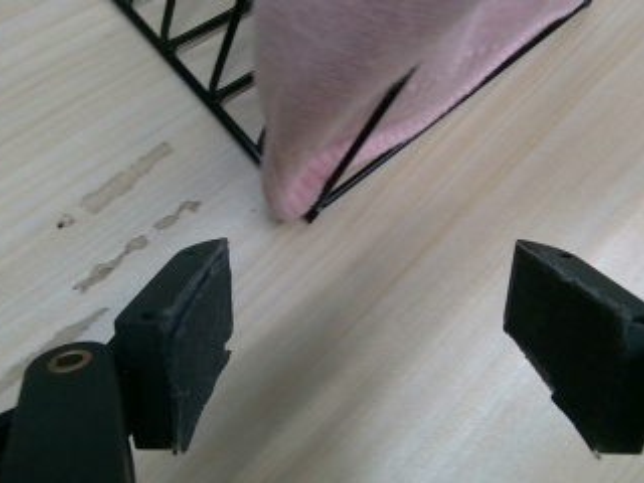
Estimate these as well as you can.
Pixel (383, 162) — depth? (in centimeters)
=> 18 centimeters
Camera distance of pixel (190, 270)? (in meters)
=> 0.09 meters
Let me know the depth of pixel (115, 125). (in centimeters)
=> 18 centimeters
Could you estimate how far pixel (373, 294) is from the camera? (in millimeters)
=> 164 millimeters
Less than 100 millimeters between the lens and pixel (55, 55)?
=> no
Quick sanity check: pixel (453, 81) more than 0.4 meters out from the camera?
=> no
